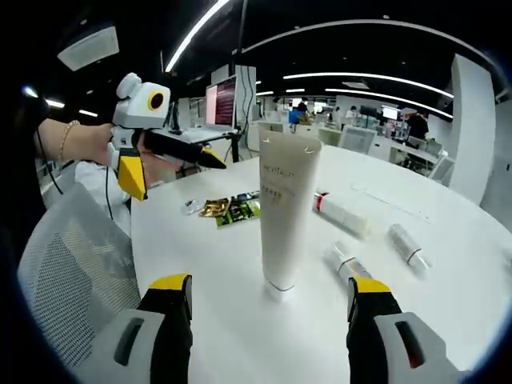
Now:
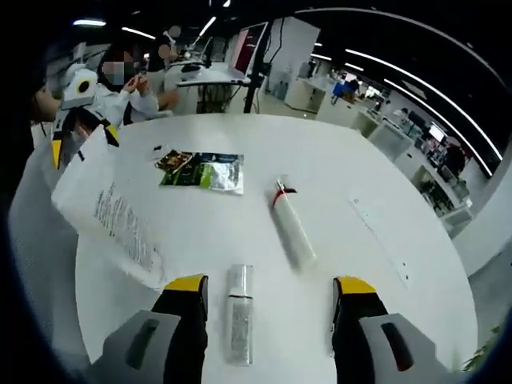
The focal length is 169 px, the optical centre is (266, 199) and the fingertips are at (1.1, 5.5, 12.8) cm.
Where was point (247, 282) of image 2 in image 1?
[344, 251]
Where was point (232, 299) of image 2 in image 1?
[344, 264]
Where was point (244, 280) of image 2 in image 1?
[341, 250]
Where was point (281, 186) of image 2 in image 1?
[317, 194]
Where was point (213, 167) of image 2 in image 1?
[254, 202]
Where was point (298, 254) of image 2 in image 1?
[355, 230]
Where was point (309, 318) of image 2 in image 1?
[390, 263]
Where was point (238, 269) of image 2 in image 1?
[332, 247]
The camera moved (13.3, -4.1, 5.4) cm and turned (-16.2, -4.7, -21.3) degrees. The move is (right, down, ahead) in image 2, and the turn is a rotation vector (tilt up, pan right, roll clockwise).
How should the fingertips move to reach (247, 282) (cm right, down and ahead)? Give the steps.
In image 1: (344, 251)
Lens distortion: too large to triangulate
Depth ≈ 17.8 cm
Right of the camera ≈ -2.1 cm
Down from the camera ≈ 9.5 cm
From the fingertips = (right, down, depth) - fingertips = (-2.1, 9.5, 17.8) - (1.1, 5.5, 12.8) = (-3.2, 4.0, 5.0) cm
If I closed now, would that point be between the fingertips? no
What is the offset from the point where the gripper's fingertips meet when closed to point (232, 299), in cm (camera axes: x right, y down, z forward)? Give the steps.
In image 1: (344, 264)
Lens distortion: too large to triangulate
Depth ≈ 15.9 cm
Right of the camera ≈ -3.7 cm
Down from the camera ≈ 11.0 cm
From the fingertips = (right, down, depth) - fingertips = (-3.7, 11.0, 15.9) - (1.1, 5.5, 12.8) = (-4.8, 5.5, 3.1) cm
If I closed now, would that point be between the fingertips? no
